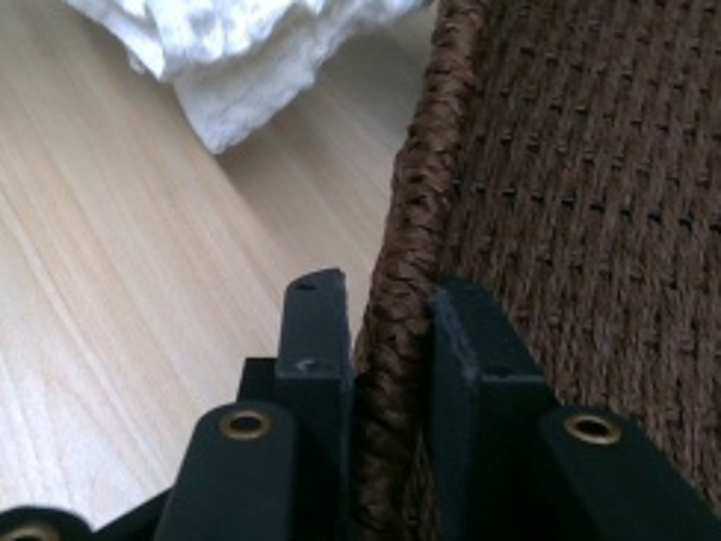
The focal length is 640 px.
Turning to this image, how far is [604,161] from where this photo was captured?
229 millimetres

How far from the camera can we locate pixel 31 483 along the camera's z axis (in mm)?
191

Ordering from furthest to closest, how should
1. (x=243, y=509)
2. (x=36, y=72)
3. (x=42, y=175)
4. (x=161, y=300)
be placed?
(x=36, y=72)
(x=42, y=175)
(x=161, y=300)
(x=243, y=509)

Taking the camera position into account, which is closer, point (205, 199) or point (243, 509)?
point (243, 509)

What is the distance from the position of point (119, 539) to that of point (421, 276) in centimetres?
6.0

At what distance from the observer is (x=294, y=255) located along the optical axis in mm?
238

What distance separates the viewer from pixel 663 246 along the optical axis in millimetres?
216

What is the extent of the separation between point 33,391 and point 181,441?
0.053 metres

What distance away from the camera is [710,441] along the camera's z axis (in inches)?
7.38

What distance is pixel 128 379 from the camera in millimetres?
210

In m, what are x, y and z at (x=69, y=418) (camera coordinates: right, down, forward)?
(-0.095, 0.048, 0.202)

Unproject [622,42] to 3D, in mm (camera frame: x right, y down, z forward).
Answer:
(101, -88, 256)

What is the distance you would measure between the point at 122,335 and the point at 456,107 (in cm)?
14.0

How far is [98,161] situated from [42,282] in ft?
0.186

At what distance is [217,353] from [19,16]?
0.648 feet

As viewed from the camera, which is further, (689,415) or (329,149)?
(329,149)

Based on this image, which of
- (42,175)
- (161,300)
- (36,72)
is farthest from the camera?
(36,72)

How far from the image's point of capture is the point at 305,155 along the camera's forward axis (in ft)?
0.859

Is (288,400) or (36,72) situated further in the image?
(36,72)

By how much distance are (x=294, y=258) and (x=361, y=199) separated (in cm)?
3.8

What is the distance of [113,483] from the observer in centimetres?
19.3

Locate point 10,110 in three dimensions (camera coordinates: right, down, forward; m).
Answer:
(-0.148, -0.068, 0.262)

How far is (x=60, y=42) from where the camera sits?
0.928ft
